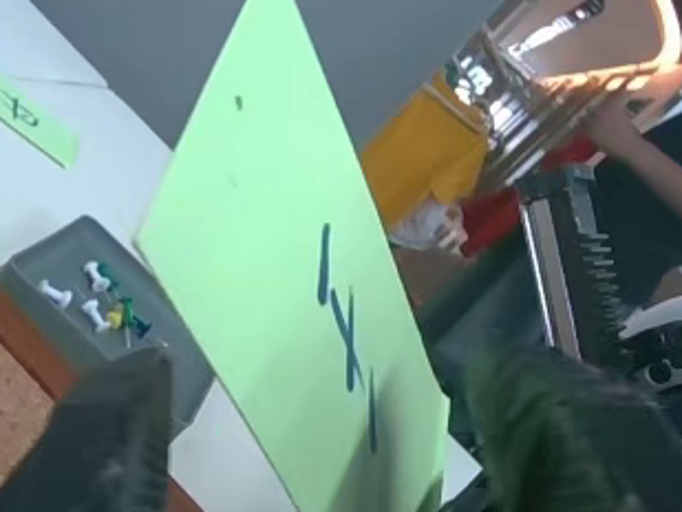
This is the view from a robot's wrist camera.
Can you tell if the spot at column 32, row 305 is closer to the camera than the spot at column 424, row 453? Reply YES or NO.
NO.

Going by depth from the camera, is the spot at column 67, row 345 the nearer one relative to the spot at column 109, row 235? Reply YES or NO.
YES.

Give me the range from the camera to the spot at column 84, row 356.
I'd say 316 mm.

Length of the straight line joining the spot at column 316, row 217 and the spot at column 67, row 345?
I get 225 mm.

